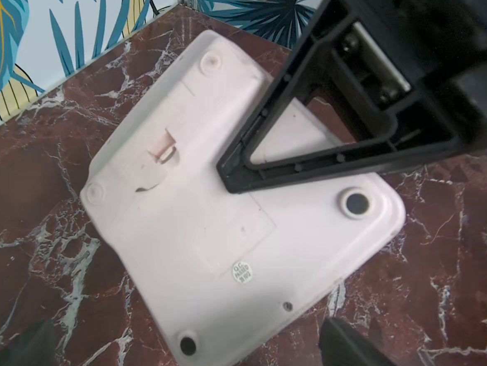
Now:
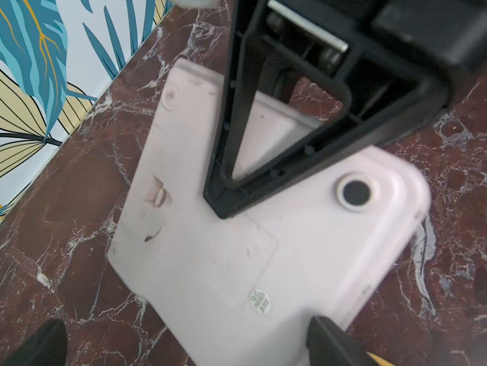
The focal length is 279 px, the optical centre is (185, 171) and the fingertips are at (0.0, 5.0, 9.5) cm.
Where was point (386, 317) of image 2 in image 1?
[304, 356]
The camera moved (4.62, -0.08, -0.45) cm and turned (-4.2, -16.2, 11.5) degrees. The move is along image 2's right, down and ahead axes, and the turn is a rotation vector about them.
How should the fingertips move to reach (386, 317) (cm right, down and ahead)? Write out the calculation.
In image 1: (304, 356)
Lens distortion: small
With the camera's turn undone = (304, 356) rotated by (4.2, 16.2, -11.5) degrees = (445, 322)
Parallax in x = 445 - 386 = 59 px
Pixels from centre = 445 - 185 = 260 px
Depth = (focal length · move right - pixels from centre · move ahead) / parallax = (279 · 4.62 - 260 · (-0.45)) / 59 = (1288.98 - (-117)) / 59 = 1405.98 / 59 = 23.8 cm
Right of the camera ≈ 17.1 cm
Down from the camera ≈ 11.7 cm
Offset = (right, down, depth) - fingertips = (17.1, 11.7, 23.8) - (0.0, 5.0, 9.5) = (17.1, 6.7, 14.3) cm
Between the fingers? no
